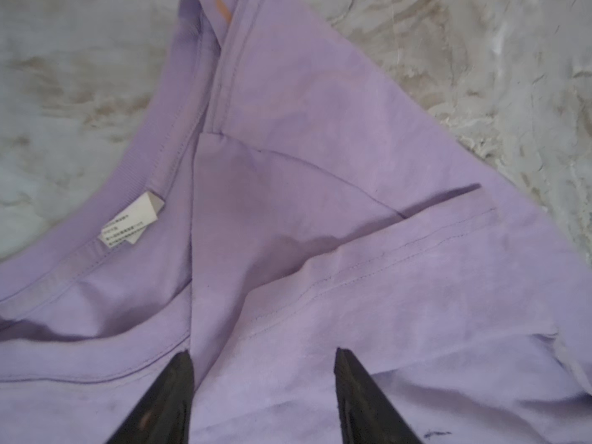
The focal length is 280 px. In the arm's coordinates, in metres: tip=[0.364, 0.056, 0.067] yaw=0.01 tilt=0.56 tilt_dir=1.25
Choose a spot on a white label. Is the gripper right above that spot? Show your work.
White label: pixel (129, 222)
Where the gripper would land: (240, 316)
Gap right in the image ≈ -0.057 m
Gap up in the image ≈ 0.047 m
Image right, in the arm's axes = (cos(yaw), sin(yaw)) = (cos(0.01), sin(0.01)) = (1.000, 0.010)
Image up, in the arm's axes = (-sin(yaw), cos(yaw)) = (-0.010, 1.000)
Move = gap right · image right + gap up · image up = -0.057 · (1.000, 0.010) + 0.047 · (-0.010, 1.000) = (-0.057, 0.046) m
Target = tip + move = (0.364, 0.056) + (-0.057, 0.046) = (0.307, 0.102) m
Length of the move = √((-0.057)² + 0.046²) = 0.073 m
Lined up (within 0.02 m)? 0.073 ≥ 0.02, so no
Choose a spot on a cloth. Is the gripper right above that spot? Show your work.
Cloth: pixel (336, 231)
Where the gripper would land: (240, 316)
Gap right in the image ≈ 0.055 m
Gap up in the image ≈ 0.041 m
Image right, in the arm's axes = (cos(yaw), sin(yaw)) = (cos(0.01), sin(0.01)) = (1.000, 0.010)
Image up, in the arm's axes = (-sin(yaw), cos(yaw)) = (-0.010, 1.000)
Move = gap right · image right + gap up · image up = 0.055 · (1.000, 0.010) + 0.041 · (-0.010, 1.000) = (0.055, 0.042) m
Target = tip + move = (0.364, 0.056) + (0.055, 0.042) = (0.419, 0.098) m
Length of the move = √(0.055² + 0.042²) = 0.069 m
Lined up (within 0.02 m)? 0.069 ≥ 0.02, so no
